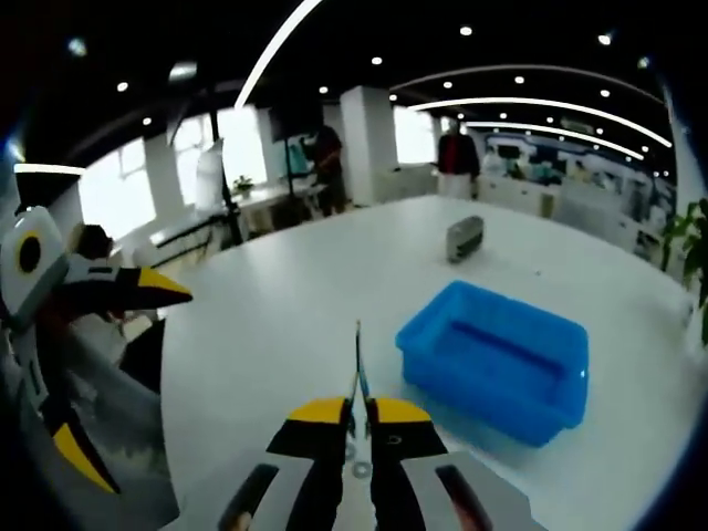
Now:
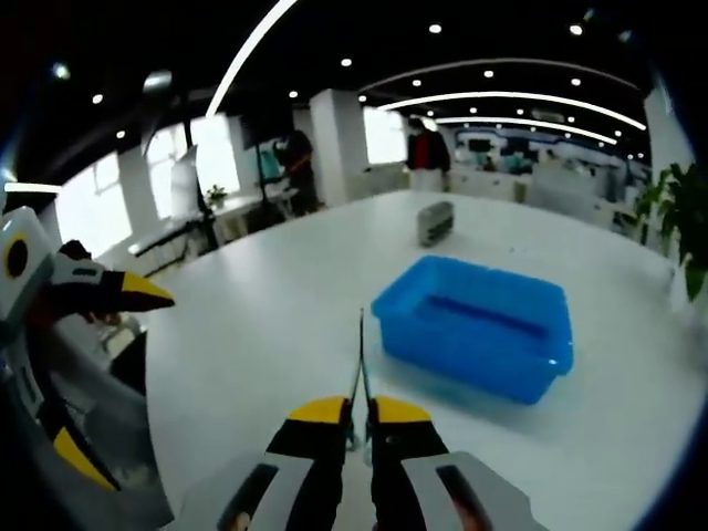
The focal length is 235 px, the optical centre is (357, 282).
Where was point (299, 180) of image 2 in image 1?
[326, 176]
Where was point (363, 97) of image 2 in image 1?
[394, 96]
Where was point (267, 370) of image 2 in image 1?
[284, 385]
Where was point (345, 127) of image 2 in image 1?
[375, 125]
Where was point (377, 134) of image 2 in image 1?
[407, 134]
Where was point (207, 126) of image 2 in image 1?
[235, 117]
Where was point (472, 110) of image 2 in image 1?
[503, 115]
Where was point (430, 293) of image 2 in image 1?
[456, 318]
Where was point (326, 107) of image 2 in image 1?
[357, 104]
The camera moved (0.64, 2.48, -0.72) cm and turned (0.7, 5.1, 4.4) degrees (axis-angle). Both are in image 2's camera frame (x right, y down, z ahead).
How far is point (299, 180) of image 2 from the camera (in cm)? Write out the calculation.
In image 1: (326, 176)
Lens distortion: too large to triangulate
Depth by eye ≈ 236.6 cm
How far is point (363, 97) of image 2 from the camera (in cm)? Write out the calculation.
In image 1: (394, 96)
Lens distortion: too large to triangulate
Depth by eye ≈ 390.8 cm
